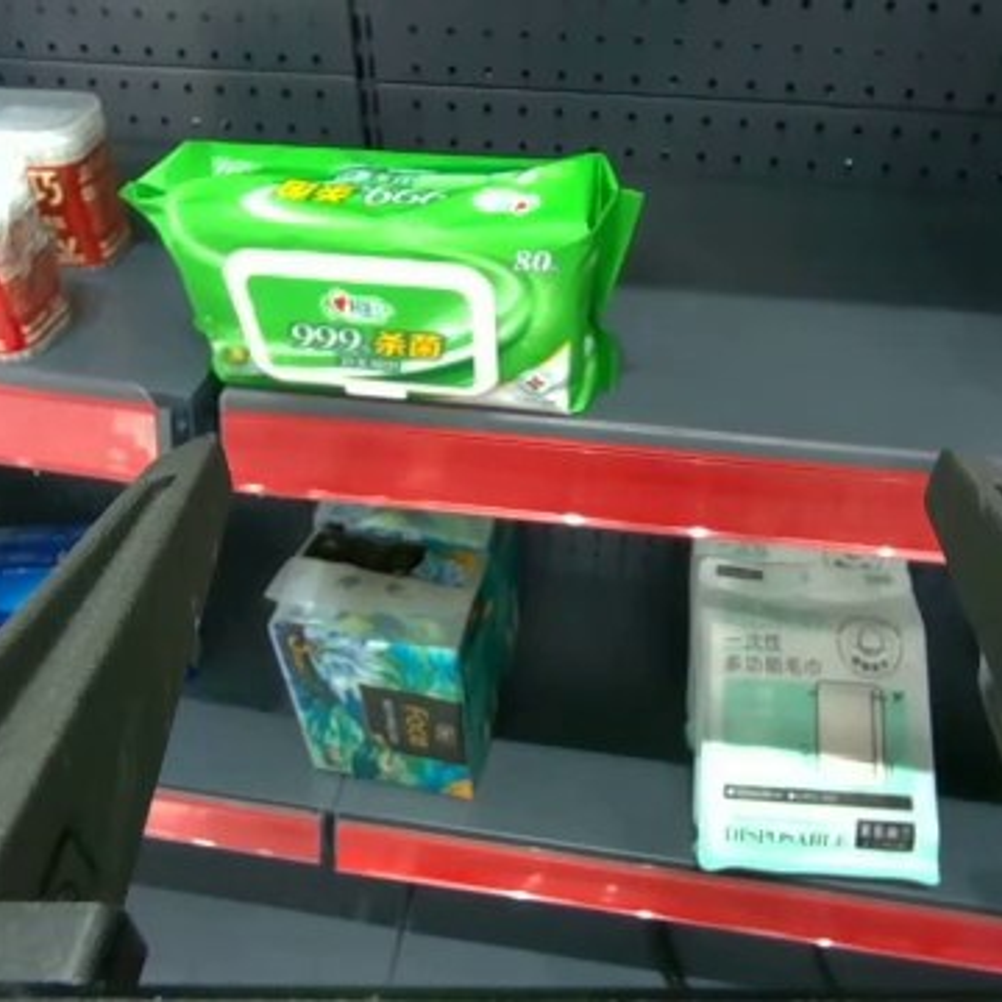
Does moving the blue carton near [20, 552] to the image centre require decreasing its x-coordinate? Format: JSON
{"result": "no"}
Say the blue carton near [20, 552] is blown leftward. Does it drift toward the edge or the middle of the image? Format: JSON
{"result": "the edge"}
